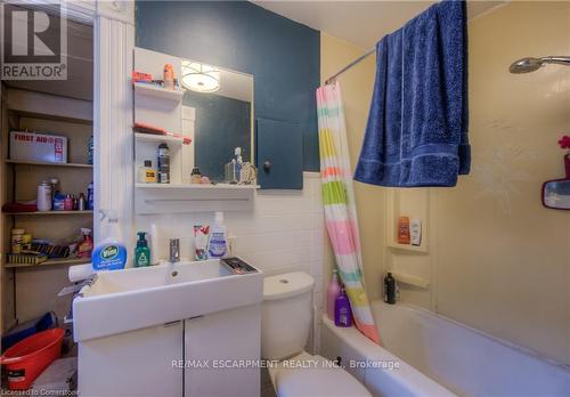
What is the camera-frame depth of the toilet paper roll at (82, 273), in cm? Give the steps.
Edge pixels: (67, 276), (94, 272)
Real size across the line of sight ≈ 10.6 cm
Size in the image = √((94 − 67)² + (276 − 272)²) = 27 px
Focal length ≈ 250 px
Distance from the camera = focal length × real size / size in the image = 250 × 10.6 / 27 = 98.1 cm
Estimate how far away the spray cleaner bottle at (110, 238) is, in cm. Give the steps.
Edge pixels: (111, 211), (111, 270)
Real size across the line of sight ≈ 24.0 cm
Size in the image = 270 − 211 = 59 px
Distance from the camera = focal length × real size / size in the image = 250 × 24.0 / 59 = 101.7 cm
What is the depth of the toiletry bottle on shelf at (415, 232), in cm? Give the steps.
Edge pixels: (415, 218), (415, 246)
Real size across the line of sight ≈ 20.6 cm
Size in the image = 246 − 218 = 28 px
Distance from the camera = focal length × real size / size in the image = 250 × 20.6 / 28 = 183.9 cm
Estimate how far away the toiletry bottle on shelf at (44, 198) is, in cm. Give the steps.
Edge pixels: (44, 181), (44, 211)
Real size across the line of sight ≈ 24.2 cm
Size in the image = 211 − 181 = 30 px
Distance from the camera = focal length × real size / size in the image = 250 × 24.2 / 30 = 201.7 cm
